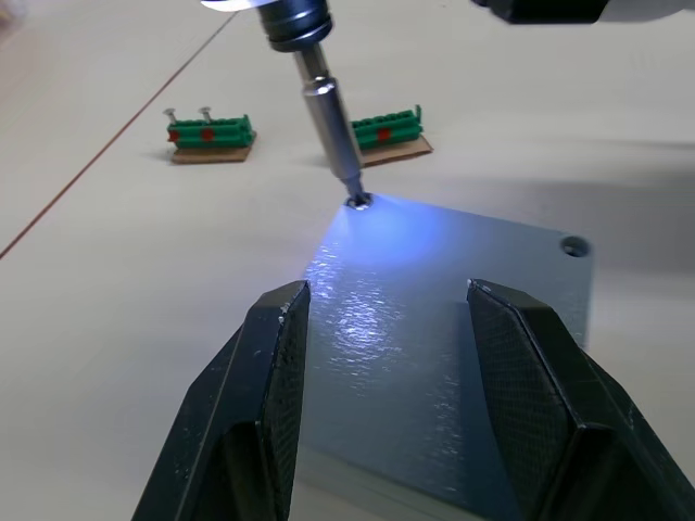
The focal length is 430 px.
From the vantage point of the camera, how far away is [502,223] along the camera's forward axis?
124 mm

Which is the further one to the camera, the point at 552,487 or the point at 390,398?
the point at 390,398

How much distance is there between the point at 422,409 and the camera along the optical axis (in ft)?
0.296

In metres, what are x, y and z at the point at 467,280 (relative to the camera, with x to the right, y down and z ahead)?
(0.030, 0.006, 0.109)

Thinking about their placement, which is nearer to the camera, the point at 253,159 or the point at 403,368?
the point at 403,368

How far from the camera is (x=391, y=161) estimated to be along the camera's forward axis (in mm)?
225

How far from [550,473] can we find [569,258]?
2.64 inches

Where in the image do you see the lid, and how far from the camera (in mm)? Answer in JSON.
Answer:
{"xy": [457, 325], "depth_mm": 101}

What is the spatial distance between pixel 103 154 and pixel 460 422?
27.2 centimetres

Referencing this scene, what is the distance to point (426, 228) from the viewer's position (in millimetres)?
122

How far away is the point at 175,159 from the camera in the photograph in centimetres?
24.7

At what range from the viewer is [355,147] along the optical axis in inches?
4.77

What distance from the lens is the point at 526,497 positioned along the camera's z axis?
0.221 ft

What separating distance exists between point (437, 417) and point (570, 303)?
0.047m

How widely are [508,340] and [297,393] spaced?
0.039m

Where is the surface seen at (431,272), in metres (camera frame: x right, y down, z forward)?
(0.021, 0.004, 0.112)

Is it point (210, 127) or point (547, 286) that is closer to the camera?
point (547, 286)

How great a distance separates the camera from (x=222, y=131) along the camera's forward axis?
0.769ft
